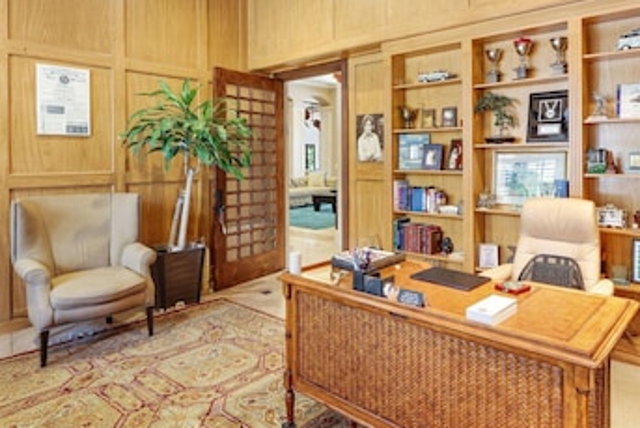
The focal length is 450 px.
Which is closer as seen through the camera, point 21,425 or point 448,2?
point 21,425

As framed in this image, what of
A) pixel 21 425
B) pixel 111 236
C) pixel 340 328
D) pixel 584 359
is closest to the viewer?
pixel 584 359

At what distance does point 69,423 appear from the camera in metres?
2.67

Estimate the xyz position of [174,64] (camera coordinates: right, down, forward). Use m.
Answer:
(-1.44, -1.54, 4.57)

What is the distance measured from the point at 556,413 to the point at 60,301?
3013 millimetres

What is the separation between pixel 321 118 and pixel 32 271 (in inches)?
340

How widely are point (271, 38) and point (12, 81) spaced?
93.4 inches

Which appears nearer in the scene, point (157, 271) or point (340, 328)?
point (340, 328)

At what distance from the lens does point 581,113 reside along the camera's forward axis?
2.84m

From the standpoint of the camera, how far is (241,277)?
5.15 meters

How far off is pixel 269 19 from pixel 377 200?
2341mm

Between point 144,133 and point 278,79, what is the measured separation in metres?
1.67

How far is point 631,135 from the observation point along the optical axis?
2857mm

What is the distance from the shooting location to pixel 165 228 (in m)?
4.72

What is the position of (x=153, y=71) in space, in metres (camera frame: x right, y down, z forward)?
(-1.59, -1.41, 4.44)

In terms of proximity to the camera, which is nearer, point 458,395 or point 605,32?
point 458,395

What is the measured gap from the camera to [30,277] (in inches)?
128

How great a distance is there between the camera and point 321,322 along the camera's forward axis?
2.29m

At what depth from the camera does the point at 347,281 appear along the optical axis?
2.20m

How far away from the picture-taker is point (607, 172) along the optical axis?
2.84 metres

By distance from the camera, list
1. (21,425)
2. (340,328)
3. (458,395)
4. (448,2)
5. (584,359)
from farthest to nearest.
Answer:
(448,2), (21,425), (340,328), (458,395), (584,359)

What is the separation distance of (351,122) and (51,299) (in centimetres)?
282

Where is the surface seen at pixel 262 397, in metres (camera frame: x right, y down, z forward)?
(-0.31, 1.02, 2.82)
